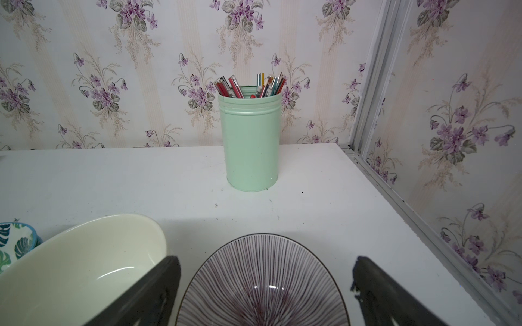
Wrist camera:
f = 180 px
Would the tool's pointing direction hit within 40 mm of the purple striped bowl near <263, 282>?
1: Yes
2: No

2

Estimate how far from the lens the purple striped bowl near <263, 282> is.
1: 783 mm
2: 172 mm
3: 1672 mm
4: 367 mm

2

